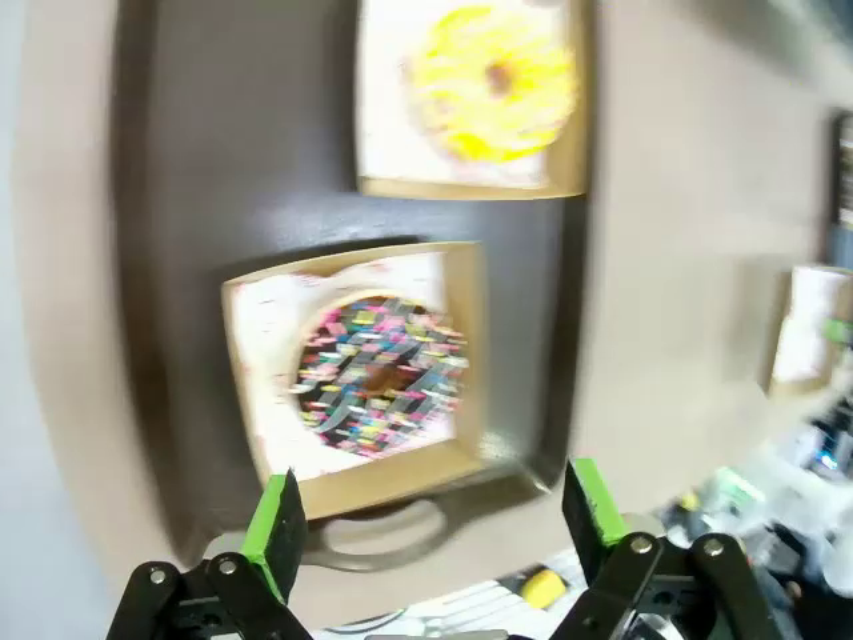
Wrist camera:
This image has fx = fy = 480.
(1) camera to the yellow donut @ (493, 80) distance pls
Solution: 9.4 inches from the camera.
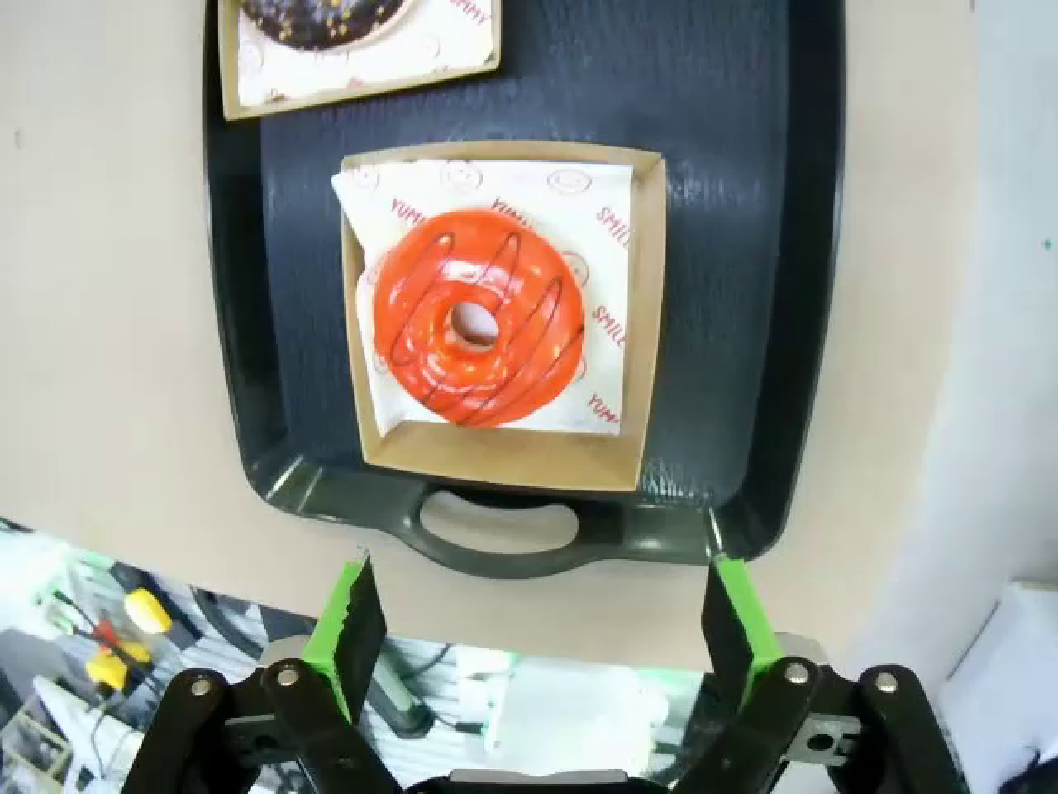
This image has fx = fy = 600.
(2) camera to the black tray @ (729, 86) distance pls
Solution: 8.7 inches from the camera.
